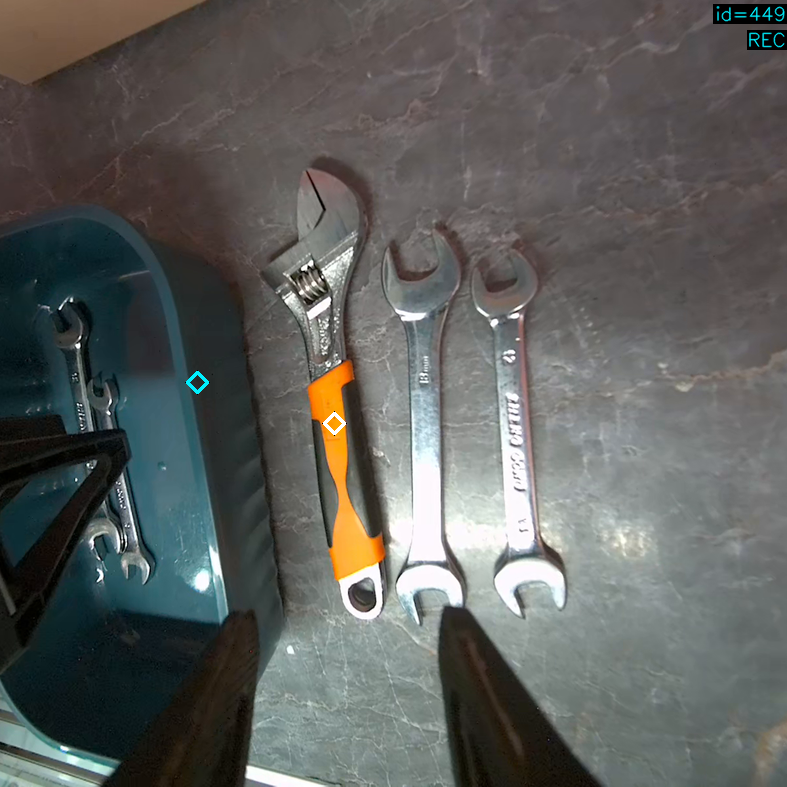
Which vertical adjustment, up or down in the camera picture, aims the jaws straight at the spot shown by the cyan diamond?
up

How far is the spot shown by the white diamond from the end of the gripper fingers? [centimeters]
12.0

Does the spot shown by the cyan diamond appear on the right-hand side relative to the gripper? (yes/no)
no

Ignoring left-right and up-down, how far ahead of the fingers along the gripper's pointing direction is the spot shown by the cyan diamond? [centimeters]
9.7

